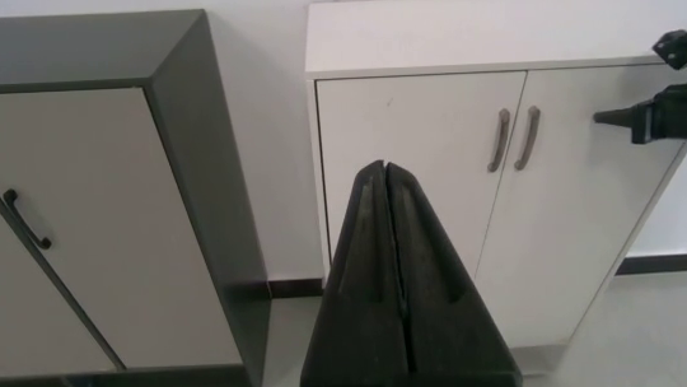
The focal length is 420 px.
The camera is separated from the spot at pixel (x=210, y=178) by 29.9 inches.
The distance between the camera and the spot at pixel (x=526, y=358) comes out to 42.4 inches.
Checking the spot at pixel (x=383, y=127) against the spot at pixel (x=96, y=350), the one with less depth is the spot at pixel (x=383, y=127).
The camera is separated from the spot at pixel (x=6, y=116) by 21.8 inches.
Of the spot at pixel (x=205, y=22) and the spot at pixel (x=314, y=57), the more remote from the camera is the spot at pixel (x=205, y=22).
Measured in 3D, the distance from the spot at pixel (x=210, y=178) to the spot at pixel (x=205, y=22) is 11.1 inches.
